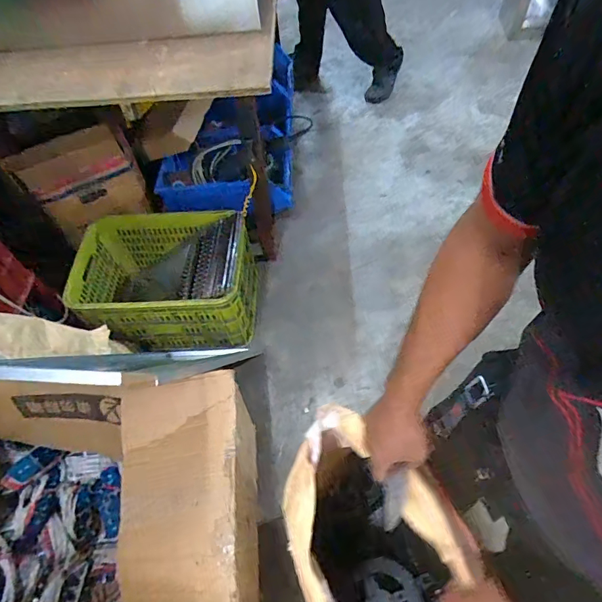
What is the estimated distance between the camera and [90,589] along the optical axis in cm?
87.7

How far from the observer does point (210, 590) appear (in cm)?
61.2

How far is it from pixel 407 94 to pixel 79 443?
2098 millimetres

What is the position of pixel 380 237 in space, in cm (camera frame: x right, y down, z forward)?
(30.7, -24.4, 167.8)

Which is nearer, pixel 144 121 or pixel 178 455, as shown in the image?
pixel 178 455

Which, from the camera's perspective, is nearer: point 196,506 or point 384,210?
point 196,506

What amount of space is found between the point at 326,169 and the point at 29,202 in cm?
105.5

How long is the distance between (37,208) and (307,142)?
1008 millimetres

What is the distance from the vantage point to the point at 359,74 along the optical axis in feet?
7.41

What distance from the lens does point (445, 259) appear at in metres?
0.46

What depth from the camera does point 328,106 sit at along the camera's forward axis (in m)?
2.31

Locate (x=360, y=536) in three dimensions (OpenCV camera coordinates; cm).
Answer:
(10.3, 40.9, 75.7)

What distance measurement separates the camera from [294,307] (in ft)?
4.88

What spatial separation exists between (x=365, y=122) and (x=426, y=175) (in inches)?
15.81

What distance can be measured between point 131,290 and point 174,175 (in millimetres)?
423

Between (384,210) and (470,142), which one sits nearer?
(384,210)

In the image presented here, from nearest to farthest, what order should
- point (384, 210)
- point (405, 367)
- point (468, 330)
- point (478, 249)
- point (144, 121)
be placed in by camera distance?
point (478, 249) < point (468, 330) < point (405, 367) < point (144, 121) < point (384, 210)

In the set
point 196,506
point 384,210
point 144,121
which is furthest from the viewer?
point 384,210

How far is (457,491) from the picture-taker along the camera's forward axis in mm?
669

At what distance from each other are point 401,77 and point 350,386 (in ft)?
5.56

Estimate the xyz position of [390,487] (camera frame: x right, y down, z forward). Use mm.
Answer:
(118, 246, 577)

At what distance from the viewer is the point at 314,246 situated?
160.2cm

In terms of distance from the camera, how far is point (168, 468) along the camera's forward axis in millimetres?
719
